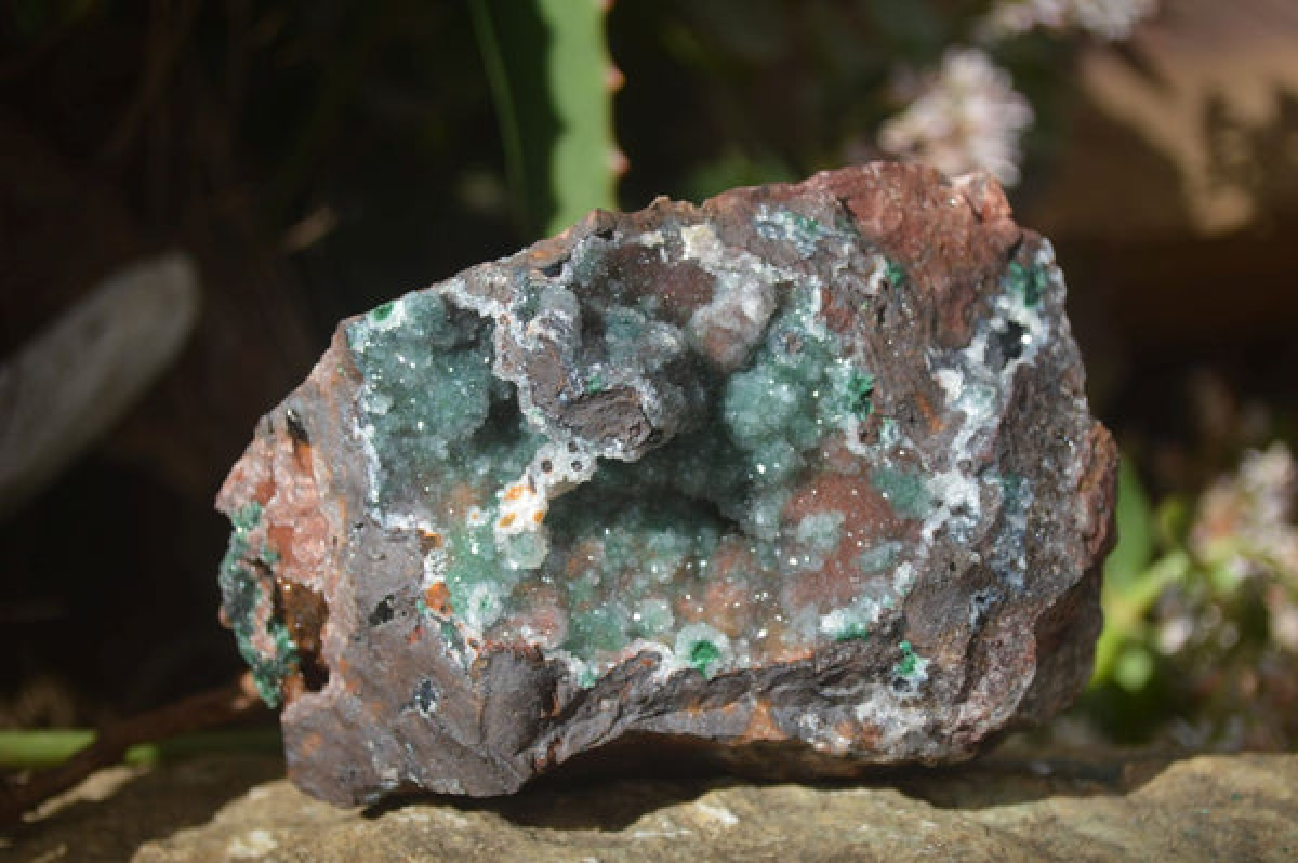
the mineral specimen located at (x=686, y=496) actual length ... 12 cm
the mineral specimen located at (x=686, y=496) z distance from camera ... 28 cm
